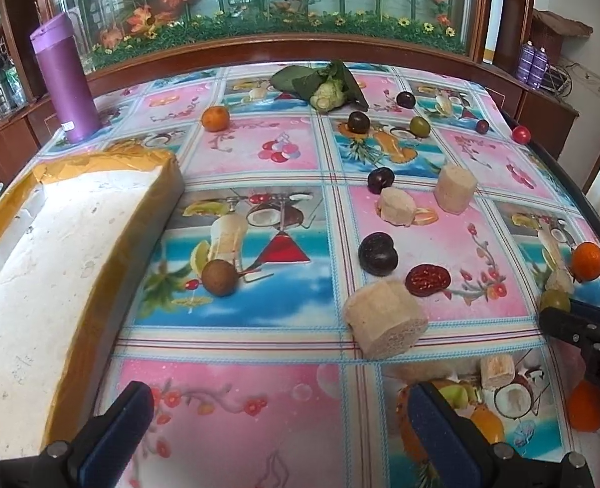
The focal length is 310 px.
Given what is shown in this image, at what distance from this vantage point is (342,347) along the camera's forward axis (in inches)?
6.14

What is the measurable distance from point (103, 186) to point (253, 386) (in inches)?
9.23

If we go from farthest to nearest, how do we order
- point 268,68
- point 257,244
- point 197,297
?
point 268,68
point 257,244
point 197,297

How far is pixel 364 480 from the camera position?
0.107 metres

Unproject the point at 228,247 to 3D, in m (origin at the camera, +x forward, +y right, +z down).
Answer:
(0.205, -0.048, 0.002)

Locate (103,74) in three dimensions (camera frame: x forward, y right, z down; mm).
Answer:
(965, -799, -775)

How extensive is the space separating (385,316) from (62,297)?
0.712ft

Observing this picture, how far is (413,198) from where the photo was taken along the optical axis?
0.245 m

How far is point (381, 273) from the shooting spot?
0.600 feet

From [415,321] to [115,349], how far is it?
0.550ft

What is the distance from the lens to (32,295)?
173 mm

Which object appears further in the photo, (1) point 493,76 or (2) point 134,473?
(1) point 493,76

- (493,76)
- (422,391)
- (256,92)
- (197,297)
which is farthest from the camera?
(493,76)

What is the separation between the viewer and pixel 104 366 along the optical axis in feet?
0.453

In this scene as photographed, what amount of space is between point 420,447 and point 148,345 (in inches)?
6.23

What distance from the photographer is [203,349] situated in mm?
153

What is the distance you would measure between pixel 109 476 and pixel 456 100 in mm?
576

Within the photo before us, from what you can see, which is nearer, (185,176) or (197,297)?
(197,297)

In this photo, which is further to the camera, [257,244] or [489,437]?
[257,244]

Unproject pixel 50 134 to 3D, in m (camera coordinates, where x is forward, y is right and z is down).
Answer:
(1.015, -1.131, -0.579)

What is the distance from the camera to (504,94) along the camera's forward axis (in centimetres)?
101.6

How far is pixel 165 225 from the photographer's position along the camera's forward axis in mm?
220

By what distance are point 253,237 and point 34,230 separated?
0.760ft
